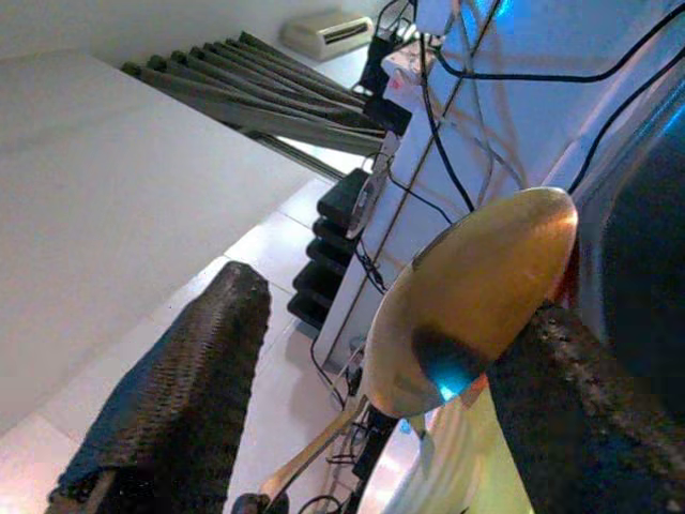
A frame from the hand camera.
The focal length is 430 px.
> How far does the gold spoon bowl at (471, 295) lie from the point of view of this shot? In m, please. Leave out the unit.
0.081
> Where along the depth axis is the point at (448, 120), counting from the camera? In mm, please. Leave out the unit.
573
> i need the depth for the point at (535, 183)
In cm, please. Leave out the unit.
57.8
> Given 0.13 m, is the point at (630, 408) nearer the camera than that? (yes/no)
Yes
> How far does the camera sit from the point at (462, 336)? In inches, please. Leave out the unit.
3.3
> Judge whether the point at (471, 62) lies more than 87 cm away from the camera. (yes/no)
No
